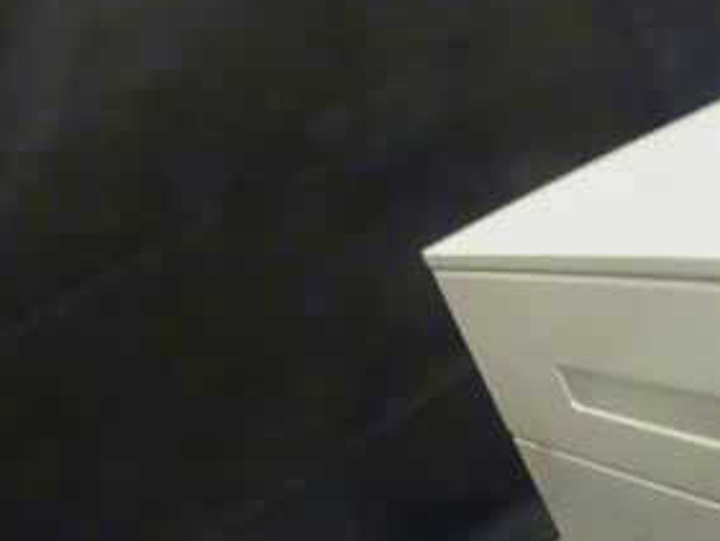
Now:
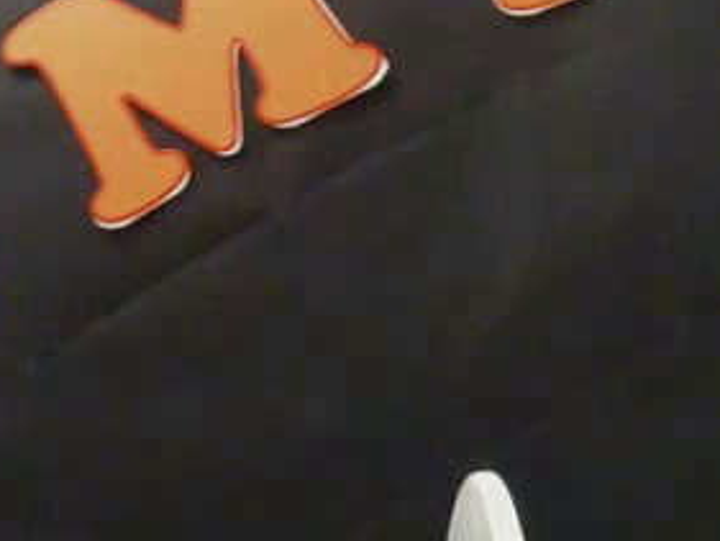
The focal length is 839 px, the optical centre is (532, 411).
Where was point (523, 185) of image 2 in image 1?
[54, 62]
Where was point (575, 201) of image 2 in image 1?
[104, 78]
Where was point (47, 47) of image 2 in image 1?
out of view
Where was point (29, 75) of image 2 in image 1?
out of view
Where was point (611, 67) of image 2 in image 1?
out of view
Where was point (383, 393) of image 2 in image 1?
out of view
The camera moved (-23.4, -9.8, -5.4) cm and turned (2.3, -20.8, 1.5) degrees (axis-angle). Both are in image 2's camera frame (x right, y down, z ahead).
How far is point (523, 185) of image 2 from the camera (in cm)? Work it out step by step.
Match in image 1: (54, 62)
Lens distortion: too large to triangulate
Depth by eye ~ 98.3 cm
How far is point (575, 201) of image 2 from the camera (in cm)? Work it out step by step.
Match in image 1: (104, 78)
Lens distortion: too large to triangulate
Depth by eye ~ 100.2 cm
